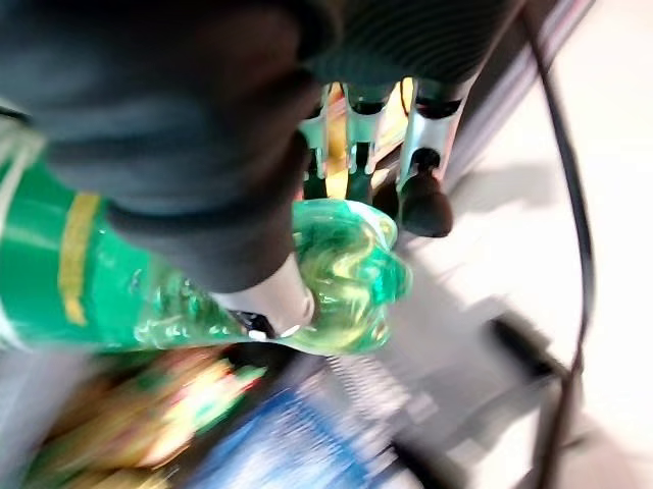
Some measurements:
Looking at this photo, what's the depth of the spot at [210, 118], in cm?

4.7 cm

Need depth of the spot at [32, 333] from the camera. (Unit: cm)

13.1 cm

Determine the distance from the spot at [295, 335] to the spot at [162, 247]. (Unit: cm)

7.5 cm

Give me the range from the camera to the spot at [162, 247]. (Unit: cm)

6.5 cm

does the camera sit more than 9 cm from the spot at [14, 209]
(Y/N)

Y

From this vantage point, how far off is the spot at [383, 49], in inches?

2.7 in

